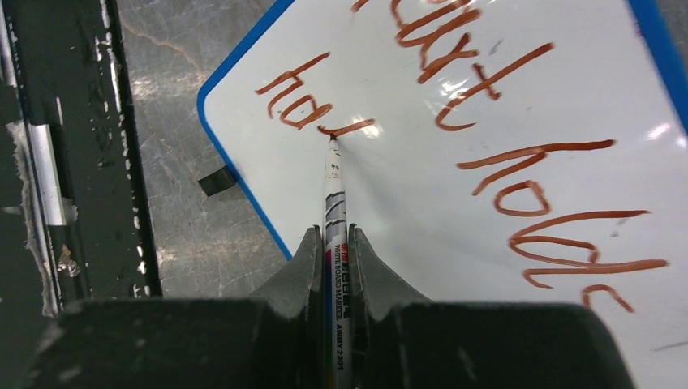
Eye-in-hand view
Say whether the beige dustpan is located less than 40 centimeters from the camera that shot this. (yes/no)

Not in the image

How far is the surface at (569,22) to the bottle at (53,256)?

Not in view

